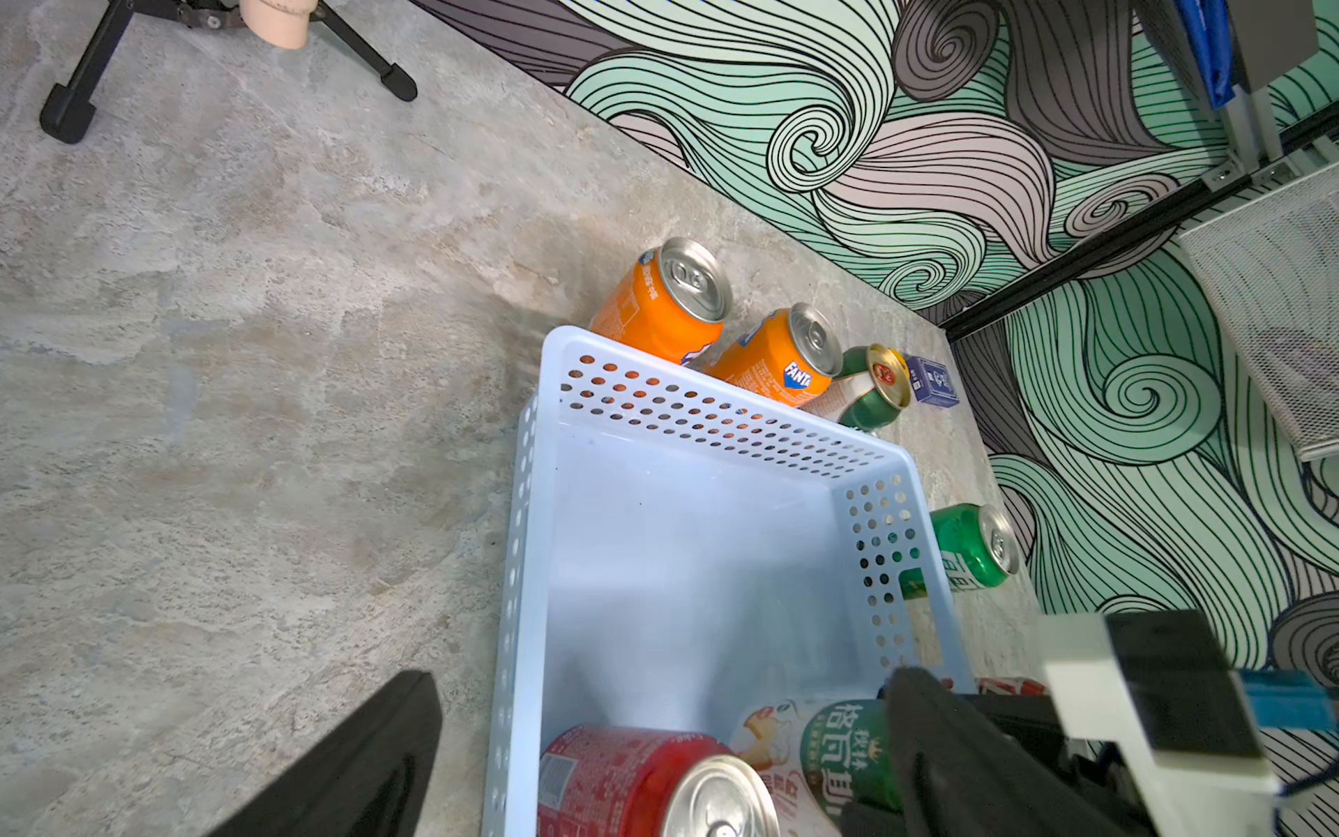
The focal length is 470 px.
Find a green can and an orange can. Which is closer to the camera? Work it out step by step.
Green can: pixel (867, 396), depth ~ 35.9 cm
Orange can: pixel (667, 309), depth ~ 26.1 cm
Comparison: 26.1 < 35.9
Closer: orange can
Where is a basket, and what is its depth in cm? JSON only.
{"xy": [713, 518], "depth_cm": 35.9}
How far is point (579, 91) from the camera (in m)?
0.48
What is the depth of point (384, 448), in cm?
25.0
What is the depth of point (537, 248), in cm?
36.2
